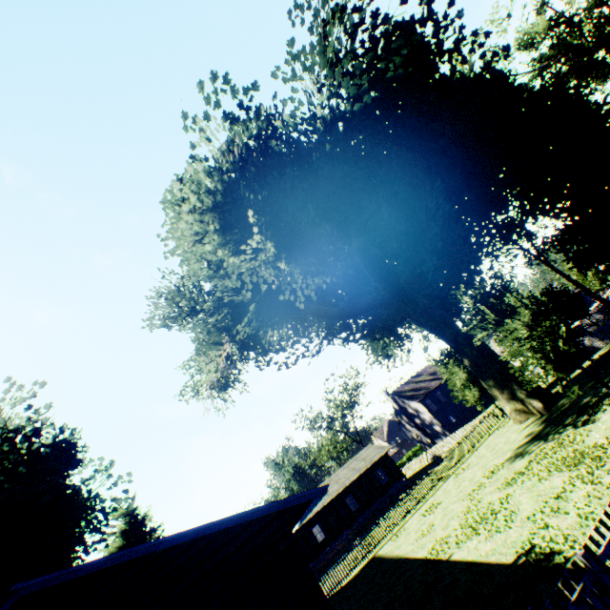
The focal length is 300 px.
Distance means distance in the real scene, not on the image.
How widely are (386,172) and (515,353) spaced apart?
13.3 m

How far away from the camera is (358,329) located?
3353 centimetres

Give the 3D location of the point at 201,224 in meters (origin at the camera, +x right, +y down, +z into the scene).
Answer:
(-6.38, -4.97, 18.81)

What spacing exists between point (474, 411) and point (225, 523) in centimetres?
5332

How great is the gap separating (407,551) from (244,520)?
46.9ft

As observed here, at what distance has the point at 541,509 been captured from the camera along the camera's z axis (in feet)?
32.8

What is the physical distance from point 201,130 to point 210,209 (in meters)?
12.0

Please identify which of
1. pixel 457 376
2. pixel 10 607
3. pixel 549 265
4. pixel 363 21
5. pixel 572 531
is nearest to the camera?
pixel 10 607

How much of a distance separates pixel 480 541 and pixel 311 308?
18292mm

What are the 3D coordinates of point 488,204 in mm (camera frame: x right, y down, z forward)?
(12605, -6908, 20953)

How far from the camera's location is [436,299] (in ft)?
108

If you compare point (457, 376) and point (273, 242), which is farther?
point (457, 376)

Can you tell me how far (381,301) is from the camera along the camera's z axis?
2677 cm

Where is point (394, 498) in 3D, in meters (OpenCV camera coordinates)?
(10.87, 23.55, 37.22)

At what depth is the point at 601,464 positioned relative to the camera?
9.46 metres

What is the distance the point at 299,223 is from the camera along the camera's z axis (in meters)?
23.8

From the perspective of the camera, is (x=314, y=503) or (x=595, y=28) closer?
(x=314, y=503)

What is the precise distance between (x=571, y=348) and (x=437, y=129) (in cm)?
1173

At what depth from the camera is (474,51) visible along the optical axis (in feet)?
46.2

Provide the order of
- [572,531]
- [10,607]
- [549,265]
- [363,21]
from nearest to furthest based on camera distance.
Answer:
[10,607] < [572,531] < [363,21] < [549,265]

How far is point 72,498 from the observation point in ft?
62.0

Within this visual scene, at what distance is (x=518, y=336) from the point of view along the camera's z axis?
1252cm
